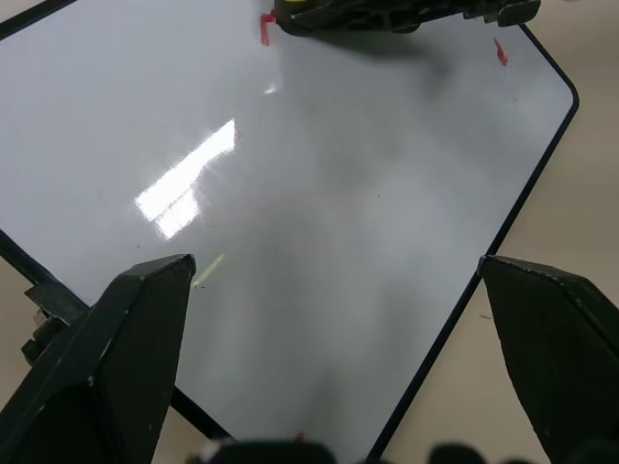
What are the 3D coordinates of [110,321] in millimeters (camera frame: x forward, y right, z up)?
(66, -30, -14)

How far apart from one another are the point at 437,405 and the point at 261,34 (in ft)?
0.547

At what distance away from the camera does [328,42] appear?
0.194 metres

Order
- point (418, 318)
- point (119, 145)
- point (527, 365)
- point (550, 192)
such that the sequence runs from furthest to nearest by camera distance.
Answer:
point (550, 192) > point (418, 318) > point (119, 145) > point (527, 365)

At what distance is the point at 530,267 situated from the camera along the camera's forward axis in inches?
3.48

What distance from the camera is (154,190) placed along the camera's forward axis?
0.481ft

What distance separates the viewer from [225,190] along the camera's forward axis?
157 millimetres

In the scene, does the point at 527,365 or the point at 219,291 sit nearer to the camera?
the point at 527,365

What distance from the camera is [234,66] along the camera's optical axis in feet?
0.566

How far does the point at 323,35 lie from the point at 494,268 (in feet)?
0.457

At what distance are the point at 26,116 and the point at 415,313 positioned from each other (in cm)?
15.6

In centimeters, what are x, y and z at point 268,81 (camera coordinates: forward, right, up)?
(17.7, -1.7, 6.2)

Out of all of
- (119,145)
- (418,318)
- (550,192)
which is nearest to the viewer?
(119,145)

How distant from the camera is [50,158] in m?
0.135

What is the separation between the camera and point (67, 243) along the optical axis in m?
0.131

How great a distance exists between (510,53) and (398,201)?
0.131m

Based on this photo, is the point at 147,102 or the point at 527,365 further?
the point at 147,102

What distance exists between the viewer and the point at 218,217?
0.504 ft

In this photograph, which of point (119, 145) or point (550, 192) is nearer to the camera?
point (119, 145)

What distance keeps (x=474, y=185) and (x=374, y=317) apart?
88mm

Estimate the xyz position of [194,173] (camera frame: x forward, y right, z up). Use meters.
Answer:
(0.154, -0.041, 0.021)

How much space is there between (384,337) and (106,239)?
0.350ft

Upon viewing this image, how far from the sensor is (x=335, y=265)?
16.8 centimetres
